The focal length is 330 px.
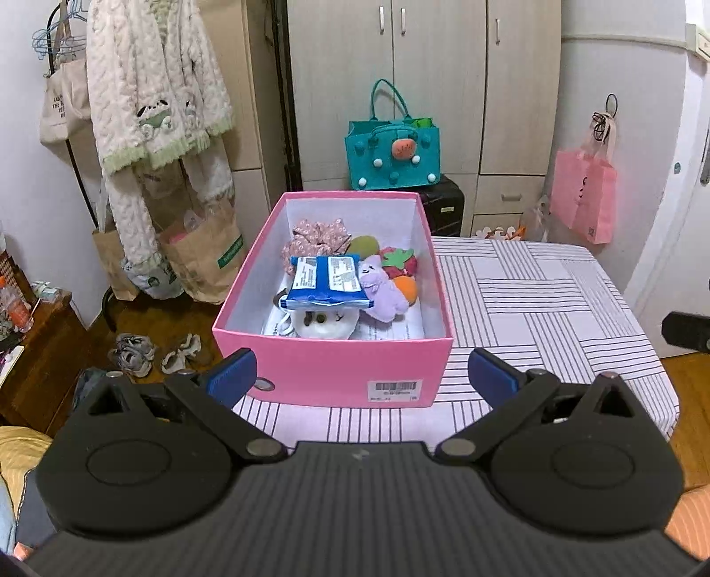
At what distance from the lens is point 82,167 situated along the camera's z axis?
0.982m

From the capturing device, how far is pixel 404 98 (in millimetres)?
1045

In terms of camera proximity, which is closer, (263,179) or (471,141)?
(471,141)

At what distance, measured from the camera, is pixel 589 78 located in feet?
2.718

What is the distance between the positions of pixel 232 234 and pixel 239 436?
4.124ft

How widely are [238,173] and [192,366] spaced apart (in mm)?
802

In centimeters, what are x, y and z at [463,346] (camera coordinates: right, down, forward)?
(12.9, 8.8, 38.3)

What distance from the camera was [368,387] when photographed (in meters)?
0.292

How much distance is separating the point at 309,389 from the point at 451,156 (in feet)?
3.718

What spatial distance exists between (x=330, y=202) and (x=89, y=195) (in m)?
1.279

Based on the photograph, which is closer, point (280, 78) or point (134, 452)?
point (134, 452)

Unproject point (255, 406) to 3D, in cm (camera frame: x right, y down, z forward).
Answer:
(-10.9, 14.1, 32.2)

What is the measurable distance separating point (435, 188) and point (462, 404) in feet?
2.893

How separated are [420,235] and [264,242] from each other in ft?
0.660

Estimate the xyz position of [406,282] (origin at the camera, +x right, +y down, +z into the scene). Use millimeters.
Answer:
(62, 10, 424)

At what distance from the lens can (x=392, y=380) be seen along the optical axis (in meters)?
0.284

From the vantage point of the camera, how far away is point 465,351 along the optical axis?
14.88 inches

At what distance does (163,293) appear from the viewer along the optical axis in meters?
1.186

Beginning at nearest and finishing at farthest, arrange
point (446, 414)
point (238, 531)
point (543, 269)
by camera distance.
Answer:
point (238, 531)
point (446, 414)
point (543, 269)

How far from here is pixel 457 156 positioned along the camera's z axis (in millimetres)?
1192

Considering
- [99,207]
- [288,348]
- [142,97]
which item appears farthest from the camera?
[99,207]

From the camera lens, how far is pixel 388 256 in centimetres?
46.7

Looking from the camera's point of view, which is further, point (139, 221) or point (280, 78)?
point (280, 78)
